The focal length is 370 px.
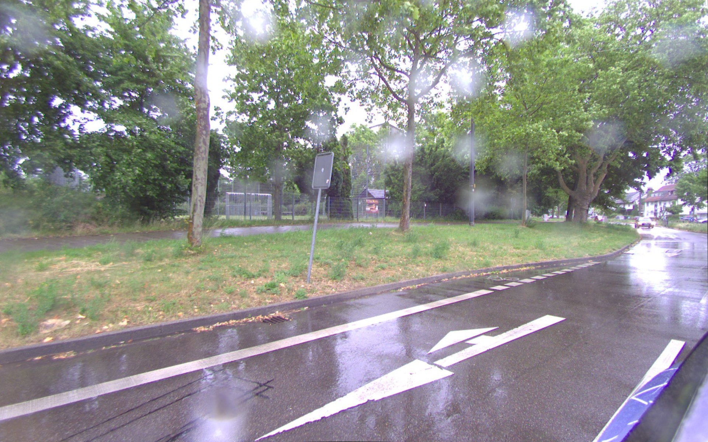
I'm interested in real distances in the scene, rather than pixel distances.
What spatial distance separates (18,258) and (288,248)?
5362mm

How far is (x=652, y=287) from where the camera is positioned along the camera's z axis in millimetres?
7791

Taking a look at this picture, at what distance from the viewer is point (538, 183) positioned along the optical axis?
5029 centimetres

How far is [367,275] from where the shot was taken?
805cm

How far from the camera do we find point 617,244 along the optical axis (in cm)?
1703

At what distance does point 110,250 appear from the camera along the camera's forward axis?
25.9 feet

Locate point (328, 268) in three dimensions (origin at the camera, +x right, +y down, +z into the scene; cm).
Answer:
(-45, 108, 790)

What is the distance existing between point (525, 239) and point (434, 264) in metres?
8.20

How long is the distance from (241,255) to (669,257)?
584 inches

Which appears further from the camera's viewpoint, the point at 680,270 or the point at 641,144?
the point at 641,144

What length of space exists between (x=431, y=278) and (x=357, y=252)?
88.3 inches

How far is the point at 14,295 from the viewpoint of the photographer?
5.02m

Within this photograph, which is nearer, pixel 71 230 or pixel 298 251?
pixel 298 251

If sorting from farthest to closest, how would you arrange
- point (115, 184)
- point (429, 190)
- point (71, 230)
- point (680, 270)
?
point (429, 190), point (115, 184), point (71, 230), point (680, 270)

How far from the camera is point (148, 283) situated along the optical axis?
6073mm

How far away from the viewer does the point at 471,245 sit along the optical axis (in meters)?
12.9

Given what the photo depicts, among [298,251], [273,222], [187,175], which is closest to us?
[298,251]

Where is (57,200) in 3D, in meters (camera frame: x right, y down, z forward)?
(-9.43, -0.49, 11.82)

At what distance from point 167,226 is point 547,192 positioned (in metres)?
49.6

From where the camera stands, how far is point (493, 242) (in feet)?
47.0

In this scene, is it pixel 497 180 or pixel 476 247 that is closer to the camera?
pixel 476 247

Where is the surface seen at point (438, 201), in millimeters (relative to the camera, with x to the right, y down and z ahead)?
(7501, -1236, 30914)

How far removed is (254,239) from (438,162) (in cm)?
2107
